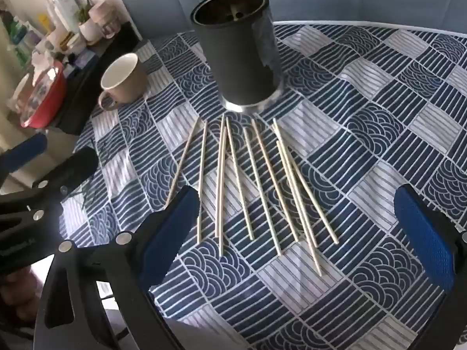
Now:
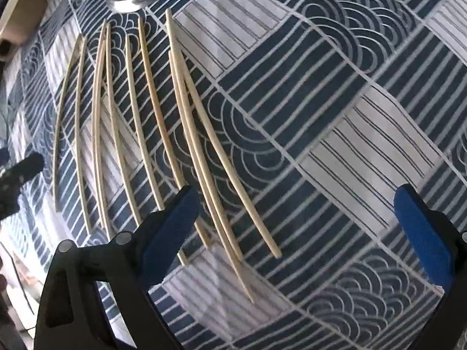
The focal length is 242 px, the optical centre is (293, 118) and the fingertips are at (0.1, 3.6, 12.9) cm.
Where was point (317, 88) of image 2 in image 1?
[354, 162]
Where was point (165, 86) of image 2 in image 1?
[275, 158]
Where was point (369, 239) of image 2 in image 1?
[384, 233]
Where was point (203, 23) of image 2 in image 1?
[295, 128]
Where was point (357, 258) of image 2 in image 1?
[378, 245]
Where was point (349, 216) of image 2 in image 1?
[372, 221]
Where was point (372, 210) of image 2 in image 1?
[384, 218]
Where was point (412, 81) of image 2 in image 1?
[400, 157]
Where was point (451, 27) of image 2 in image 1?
[423, 127]
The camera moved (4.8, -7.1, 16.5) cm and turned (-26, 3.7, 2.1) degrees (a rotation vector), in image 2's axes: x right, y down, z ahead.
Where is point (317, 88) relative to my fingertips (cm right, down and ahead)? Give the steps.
Same point in image 1: (354, 162)
Lens distortion: too large to triangulate
Depth ≈ 15.9 cm
Right of the camera = (x - centre x) × depth / focal length = (317 - 293) × 15.9 / 242 = 1.6 cm
Down from the camera = (y - centre y) × depth / focal length = (88 - 118) × 15.9 / 242 = -2.0 cm
From the fingertips = (right, down, depth) - fingertips = (1.6, -2.0, 15.9) - (0.1, 3.6, 12.9) = (1.5, -5.6, 3.0) cm
Is that point where the fingertips would close? no
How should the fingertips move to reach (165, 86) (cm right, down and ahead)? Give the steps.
Same point in image 1: (275, 158)
Lens distortion: too large to triangulate
Depth ≈ 16.2 cm
Right of the camera ≈ -9.6 cm
Down from the camera ≈ -2.4 cm
From the fingertips = (right, down, depth) - fingertips = (-9.6, -2.4, 16.2) - (0.1, 3.6, 12.9) = (-9.7, -6.0, 3.3) cm
Is that point where the fingertips would close? no
